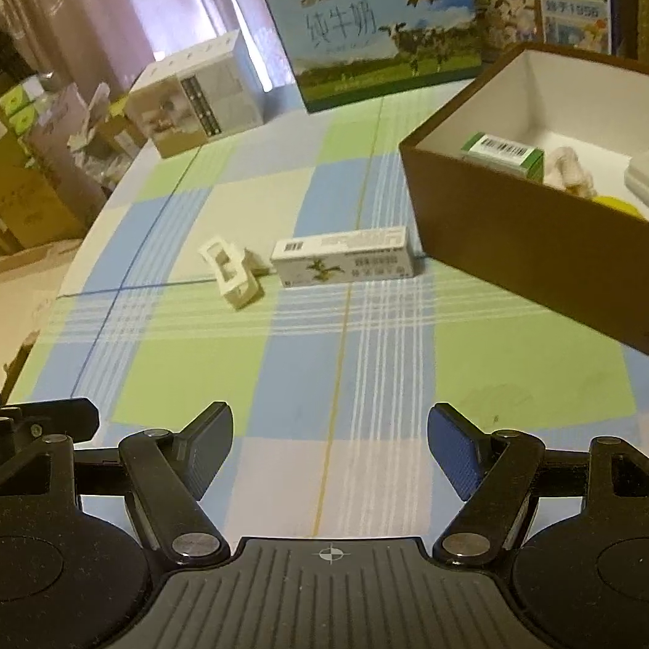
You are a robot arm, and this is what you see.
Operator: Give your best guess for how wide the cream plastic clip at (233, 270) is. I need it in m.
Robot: 0.041 meters.
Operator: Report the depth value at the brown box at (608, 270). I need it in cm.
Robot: 26.5 centimeters.
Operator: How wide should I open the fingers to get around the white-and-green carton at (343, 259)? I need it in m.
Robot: 0.046 meters.
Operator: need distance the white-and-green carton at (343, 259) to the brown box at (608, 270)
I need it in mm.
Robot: 221 millimeters.
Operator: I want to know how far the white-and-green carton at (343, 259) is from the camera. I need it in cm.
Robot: 40.3 centimeters.
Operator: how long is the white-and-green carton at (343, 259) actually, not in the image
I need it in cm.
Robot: 12.9 centimeters.
